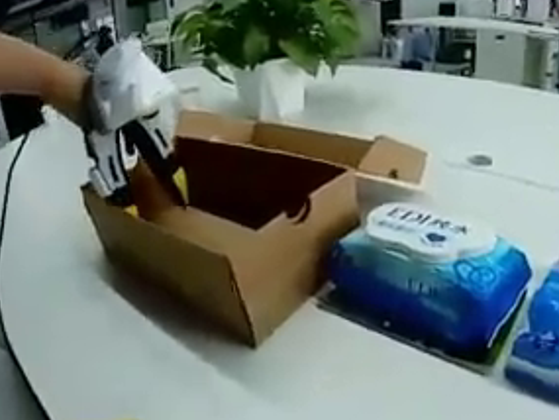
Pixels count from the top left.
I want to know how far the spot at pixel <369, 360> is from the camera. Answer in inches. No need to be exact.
About 11 inches
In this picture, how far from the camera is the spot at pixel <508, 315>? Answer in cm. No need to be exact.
About 26 centimetres
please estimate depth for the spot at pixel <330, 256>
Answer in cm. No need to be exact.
About 34 centimetres
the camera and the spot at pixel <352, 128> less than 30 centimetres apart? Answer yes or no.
No
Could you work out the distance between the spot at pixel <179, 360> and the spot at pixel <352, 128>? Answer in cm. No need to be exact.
About 55 centimetres
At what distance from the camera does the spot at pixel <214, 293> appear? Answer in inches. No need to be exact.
About 12 inches
